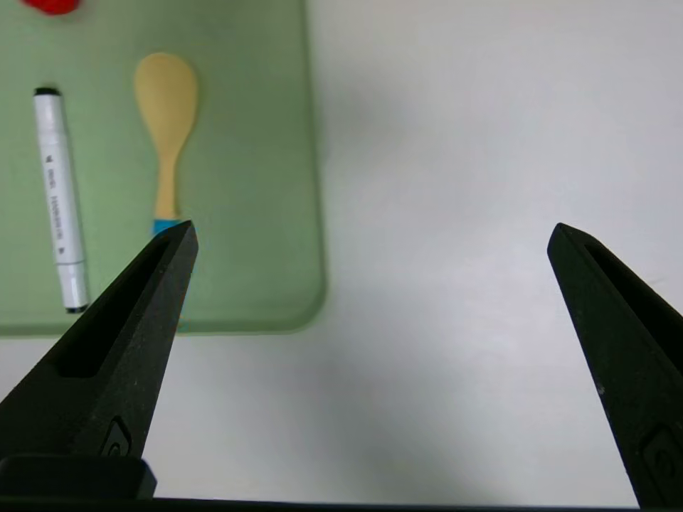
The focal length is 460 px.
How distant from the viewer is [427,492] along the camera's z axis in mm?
332

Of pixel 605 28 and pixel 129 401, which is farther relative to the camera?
pixel 605 28

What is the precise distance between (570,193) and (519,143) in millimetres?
44

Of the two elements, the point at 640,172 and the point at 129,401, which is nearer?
the point at 129,401

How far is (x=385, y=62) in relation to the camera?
0.923ft

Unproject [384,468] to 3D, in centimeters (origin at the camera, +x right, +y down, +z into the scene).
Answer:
(3.1, 15.4, 33.2)

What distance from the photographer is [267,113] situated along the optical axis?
294mm

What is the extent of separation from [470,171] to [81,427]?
26.4 centimetres

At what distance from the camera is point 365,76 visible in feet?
0.933

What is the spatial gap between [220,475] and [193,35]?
314mm

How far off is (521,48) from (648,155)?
0.098m

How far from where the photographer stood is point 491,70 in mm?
276

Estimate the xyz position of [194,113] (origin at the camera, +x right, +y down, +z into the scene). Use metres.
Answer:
(-0.095, -0.093, 0.297)

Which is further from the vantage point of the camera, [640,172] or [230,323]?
[230,323]

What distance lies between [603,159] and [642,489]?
24.4 centimetres

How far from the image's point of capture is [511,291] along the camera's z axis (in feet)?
0.979

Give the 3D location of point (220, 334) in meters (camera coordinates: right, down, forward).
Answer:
(-0.086, 0.056, 0.326)

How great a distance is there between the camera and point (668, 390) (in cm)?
7.4

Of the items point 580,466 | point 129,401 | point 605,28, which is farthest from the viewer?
point 580,466

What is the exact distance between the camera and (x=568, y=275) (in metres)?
0.111

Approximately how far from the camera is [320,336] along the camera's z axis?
0.319 meters

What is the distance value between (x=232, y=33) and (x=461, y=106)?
0.489 feet

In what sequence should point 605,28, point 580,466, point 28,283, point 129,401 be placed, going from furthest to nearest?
point 28,283
point 580,466
point 605,28
point 129,401
